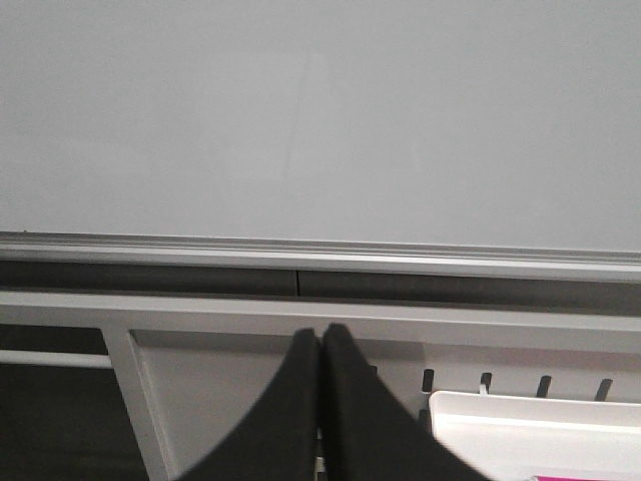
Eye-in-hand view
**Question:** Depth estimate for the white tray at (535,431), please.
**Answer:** Somewhere near 353 mm.

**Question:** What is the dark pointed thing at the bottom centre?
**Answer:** It looks like the robot's own gripper, with its dark fingers together.

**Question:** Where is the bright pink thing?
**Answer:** It is in the white tray at the bottom right.

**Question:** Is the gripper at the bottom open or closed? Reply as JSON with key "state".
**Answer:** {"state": "closed"}

